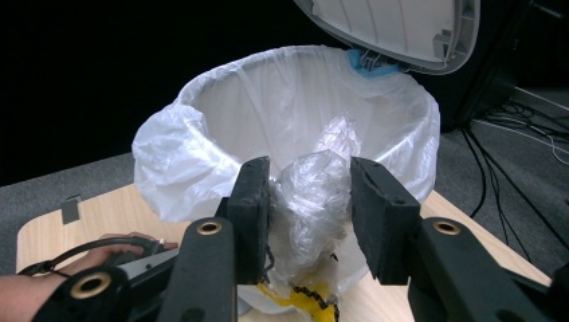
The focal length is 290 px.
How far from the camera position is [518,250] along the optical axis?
112.1 cm

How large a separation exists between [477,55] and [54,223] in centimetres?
165.0

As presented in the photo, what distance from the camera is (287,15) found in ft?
3.548

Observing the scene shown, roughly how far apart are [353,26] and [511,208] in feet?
4.555

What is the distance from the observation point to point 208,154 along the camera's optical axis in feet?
0.641

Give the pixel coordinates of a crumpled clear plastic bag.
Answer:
(312, 201)

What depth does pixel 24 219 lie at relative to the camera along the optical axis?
1.139m

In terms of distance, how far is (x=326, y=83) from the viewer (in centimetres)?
33.8

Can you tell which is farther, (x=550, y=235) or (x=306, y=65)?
(x=550, y=235)

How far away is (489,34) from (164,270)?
1.627m

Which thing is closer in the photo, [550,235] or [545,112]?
[550,235]

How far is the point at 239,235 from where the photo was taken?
7.6cm

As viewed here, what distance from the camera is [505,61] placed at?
1373 millimetres

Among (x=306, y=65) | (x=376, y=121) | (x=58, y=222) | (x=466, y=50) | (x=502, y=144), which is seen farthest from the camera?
(x=502, y=144)

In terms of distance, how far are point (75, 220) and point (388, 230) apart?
1.621 feet

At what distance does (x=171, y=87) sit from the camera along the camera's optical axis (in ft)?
3.391

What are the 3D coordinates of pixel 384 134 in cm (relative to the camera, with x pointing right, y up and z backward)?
(10.6, 2.8, -30.6)

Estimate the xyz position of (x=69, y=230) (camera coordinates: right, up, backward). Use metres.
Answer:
(-0.310, -0.099, -0.418)
